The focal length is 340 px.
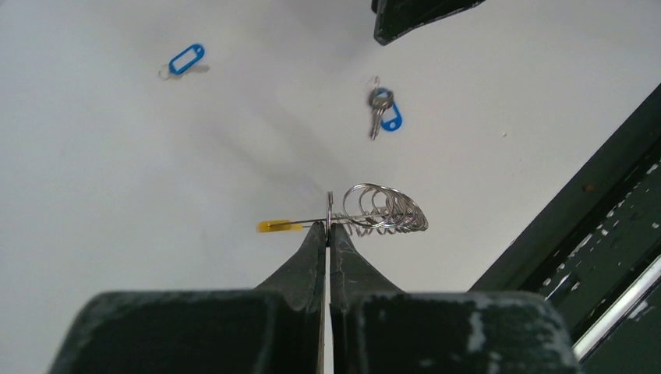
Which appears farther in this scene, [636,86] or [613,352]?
[636,86]

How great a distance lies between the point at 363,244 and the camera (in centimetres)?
32.8

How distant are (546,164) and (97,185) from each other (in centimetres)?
48.7

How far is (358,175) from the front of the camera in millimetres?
339

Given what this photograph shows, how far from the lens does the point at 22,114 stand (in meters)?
0.437

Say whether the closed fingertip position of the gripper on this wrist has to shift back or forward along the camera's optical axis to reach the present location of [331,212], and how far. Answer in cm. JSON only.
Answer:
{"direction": "forward", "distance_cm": 17.8}

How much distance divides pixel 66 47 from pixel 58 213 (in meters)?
0.219

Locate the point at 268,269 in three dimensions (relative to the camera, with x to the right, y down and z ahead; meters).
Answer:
(-0.066, 0.082, 0.343)

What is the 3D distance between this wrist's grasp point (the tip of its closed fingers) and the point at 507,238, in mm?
225

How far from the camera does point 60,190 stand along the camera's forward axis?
408 mm

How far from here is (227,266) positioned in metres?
0.352

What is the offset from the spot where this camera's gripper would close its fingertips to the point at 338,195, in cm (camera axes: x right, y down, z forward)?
(0.8, -1.2, 19.1)

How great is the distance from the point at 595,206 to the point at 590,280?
67 mm

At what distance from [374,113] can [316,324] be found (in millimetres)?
318

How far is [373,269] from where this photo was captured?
9.2 cm

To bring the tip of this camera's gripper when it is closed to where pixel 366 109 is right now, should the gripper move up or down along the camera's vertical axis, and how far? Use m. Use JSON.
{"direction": "up", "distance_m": 0.100}

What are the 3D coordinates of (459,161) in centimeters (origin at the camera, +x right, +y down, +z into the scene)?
(12.1, -2.7, 32.2)

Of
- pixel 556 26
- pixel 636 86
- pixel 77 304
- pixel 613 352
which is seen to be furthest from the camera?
pixel 77 304

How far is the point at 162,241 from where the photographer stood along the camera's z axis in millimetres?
371

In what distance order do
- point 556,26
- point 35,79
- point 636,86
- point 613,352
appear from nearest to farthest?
point 613,352 → point 636,86 → point 556,26 → point 35,79

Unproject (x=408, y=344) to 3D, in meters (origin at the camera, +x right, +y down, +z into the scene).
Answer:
(0.007, 0.014, 0.030)

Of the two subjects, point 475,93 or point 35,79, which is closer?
point 475,93

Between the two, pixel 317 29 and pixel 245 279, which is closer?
pixel 245 279

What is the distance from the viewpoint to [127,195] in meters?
0.388

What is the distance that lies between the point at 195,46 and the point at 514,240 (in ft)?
1.333

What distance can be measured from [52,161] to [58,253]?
116 mm

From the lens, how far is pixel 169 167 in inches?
15.08
